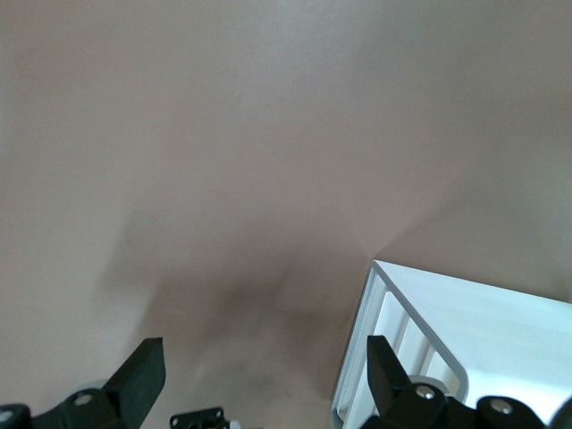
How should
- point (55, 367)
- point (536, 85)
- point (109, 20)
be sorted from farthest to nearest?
point (55, 367)
point (536, 85)
point (109, 20)

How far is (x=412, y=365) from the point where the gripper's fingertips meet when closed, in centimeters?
27.7

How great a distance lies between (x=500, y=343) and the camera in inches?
13.06

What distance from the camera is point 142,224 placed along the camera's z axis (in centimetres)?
50.4

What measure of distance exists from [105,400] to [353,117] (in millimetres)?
450

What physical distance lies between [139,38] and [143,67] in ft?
0.117

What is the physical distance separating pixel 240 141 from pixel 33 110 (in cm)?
28.4

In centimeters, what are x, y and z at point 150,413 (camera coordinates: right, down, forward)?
(-23.1, 33.2, 57.6)

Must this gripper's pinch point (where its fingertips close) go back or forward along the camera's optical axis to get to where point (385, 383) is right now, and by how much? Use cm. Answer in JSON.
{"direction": "back", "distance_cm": 4.5}

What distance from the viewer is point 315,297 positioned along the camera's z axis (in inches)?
21.23

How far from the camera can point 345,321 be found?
550mm

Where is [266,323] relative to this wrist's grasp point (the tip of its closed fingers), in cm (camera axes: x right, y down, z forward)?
(-2.3, 10.9, 38.2)

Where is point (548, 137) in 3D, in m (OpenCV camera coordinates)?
(0.378, -0.114, 0.497)

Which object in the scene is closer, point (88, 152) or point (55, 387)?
point (88, 152)

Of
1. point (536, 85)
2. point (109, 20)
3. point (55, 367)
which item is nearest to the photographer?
point (109, 20)

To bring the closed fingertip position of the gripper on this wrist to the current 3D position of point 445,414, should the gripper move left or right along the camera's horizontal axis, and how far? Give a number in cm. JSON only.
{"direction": "right", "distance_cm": 5.6}

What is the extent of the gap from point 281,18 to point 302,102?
110 millimetres

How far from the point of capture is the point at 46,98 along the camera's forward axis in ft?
1.521

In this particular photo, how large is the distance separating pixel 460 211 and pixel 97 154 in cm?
53.2

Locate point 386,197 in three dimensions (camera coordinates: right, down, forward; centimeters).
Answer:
(14.4, -2.8, 50.8)

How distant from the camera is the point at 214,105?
0.473 metres

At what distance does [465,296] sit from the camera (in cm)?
45.8

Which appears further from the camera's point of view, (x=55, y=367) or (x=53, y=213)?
(x=55, y=367)

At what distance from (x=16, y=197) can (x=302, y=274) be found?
0.429 meters

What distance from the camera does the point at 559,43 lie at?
46.9 cm

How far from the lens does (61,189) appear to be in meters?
0.489

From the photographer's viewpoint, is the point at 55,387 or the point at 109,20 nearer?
the point at 109,20
